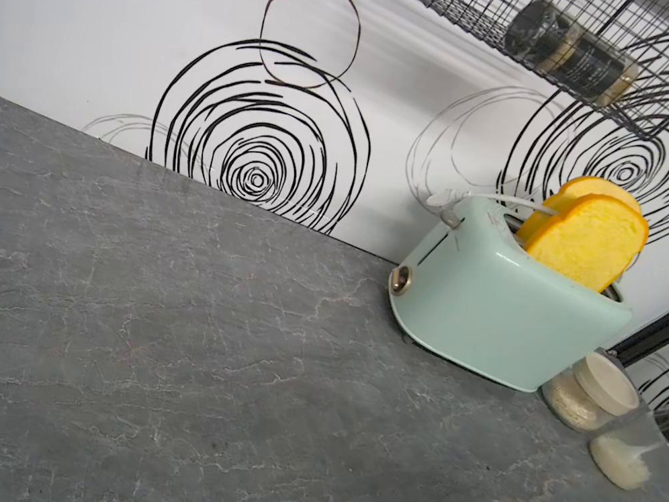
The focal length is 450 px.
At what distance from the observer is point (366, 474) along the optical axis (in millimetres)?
447

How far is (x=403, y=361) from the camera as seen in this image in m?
0.60

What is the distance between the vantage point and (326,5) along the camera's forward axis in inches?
21.60

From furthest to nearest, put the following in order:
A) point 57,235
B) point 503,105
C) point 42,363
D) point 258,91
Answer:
point 503,105 > point 258,91 > point 57,235 > point 42,363

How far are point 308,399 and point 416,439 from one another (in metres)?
0.13

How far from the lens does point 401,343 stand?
620 millimetres

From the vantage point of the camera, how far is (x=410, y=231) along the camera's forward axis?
0.76 meters

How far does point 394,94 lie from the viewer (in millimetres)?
628

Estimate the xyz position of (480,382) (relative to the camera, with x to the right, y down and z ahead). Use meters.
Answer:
(0.184, 0.166, 0.660)

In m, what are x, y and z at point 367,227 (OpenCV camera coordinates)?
(0.042, -0.032, 0.745)

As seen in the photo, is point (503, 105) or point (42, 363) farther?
point (503, 105)

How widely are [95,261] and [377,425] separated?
339mm

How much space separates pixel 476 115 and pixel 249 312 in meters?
0.39

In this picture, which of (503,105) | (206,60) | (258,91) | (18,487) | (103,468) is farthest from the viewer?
(503,105)

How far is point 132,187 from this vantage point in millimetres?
521

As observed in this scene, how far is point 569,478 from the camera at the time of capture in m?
0.63

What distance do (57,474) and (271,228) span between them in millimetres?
407

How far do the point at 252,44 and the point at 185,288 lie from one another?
293 mm

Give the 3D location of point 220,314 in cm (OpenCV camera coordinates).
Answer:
(-12.4, 6.5, 47.0)

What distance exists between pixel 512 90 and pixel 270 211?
34.0 centimetres

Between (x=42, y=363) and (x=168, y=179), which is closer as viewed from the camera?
(x=42, y=363)

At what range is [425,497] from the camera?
47.3cm
